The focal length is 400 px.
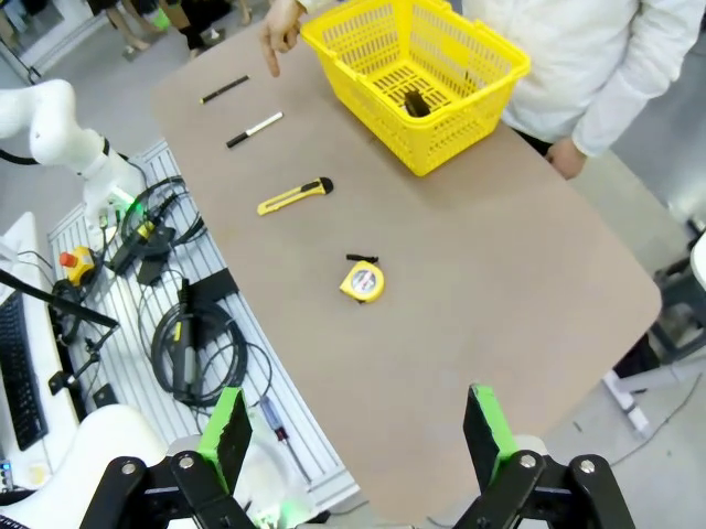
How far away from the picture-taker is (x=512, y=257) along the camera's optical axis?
619 mm

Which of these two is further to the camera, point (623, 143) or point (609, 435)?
point (623, 143)

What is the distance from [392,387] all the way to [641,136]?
83.34 inches

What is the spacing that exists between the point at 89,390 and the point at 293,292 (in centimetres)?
60.6

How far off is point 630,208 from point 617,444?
43.02 inches

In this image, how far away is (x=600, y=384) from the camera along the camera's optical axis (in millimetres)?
1353

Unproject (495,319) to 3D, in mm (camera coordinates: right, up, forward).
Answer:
(219, -69, 589)

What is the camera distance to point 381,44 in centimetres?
74.5

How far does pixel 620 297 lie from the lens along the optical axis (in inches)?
22.34

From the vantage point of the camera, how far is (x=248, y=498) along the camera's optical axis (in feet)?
1.942

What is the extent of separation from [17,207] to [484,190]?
3.098m

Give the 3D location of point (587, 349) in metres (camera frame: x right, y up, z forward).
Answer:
(0.367, -0.119, 0.548)

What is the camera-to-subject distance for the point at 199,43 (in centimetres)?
228.9

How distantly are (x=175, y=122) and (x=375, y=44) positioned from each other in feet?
1.648

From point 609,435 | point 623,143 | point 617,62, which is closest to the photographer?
point 617,62

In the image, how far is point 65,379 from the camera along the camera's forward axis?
0.741m

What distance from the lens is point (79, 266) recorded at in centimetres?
85.3

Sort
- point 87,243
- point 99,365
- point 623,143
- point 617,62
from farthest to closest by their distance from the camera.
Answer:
point 623,143 → point 87,243 → point 99,365 → point 617,62

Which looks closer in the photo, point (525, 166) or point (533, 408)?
point (533, 408)

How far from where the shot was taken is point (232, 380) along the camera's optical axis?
2.455ft

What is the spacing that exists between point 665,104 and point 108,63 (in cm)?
421.3

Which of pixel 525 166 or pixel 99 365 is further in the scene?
pixel 99 365

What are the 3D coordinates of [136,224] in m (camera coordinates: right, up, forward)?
(-0.556, 0.127, 0.919)
